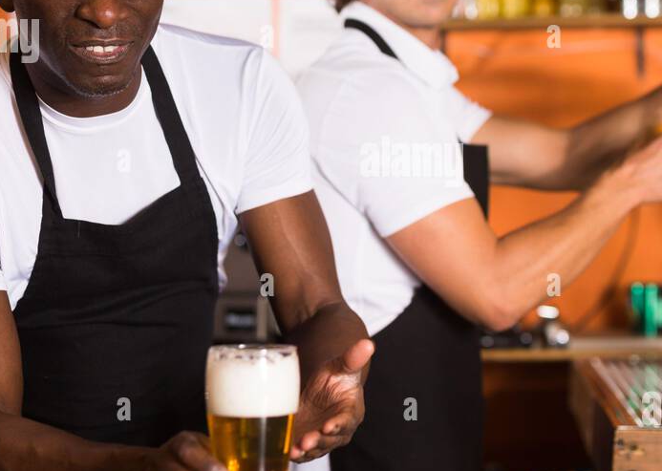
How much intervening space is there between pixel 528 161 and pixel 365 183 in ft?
2.25

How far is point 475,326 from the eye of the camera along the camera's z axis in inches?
70.5

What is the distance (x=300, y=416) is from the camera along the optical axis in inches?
44.5

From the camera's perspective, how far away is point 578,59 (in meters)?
3.63

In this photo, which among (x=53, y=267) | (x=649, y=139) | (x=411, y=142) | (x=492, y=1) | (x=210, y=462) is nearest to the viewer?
(x=210, y=462)

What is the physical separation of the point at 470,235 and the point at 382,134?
18cm

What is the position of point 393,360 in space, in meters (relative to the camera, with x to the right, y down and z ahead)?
(0.08, 0.17, 1.71)

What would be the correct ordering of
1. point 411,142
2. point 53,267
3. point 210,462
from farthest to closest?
point 411,142 → point 53,267 → point 210,462

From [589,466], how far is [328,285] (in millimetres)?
2235

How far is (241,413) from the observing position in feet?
3.11

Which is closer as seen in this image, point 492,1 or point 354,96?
point 354,96

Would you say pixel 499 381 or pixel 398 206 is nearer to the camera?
pixel 398 206

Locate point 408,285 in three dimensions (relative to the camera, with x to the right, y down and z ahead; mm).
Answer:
(106, 68, 1716)

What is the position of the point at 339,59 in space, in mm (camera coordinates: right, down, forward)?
(12, -246, 1756)

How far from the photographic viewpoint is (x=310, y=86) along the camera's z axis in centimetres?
172

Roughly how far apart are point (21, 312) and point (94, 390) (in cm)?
12

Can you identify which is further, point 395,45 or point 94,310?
point 395,45

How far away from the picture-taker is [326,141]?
66.4 inches

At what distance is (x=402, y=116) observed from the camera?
1659 mm

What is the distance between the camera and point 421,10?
73.5 inches

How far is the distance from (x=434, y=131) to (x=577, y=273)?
0.95 ft

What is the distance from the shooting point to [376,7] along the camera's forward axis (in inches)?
75.1

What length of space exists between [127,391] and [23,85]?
0.36 m
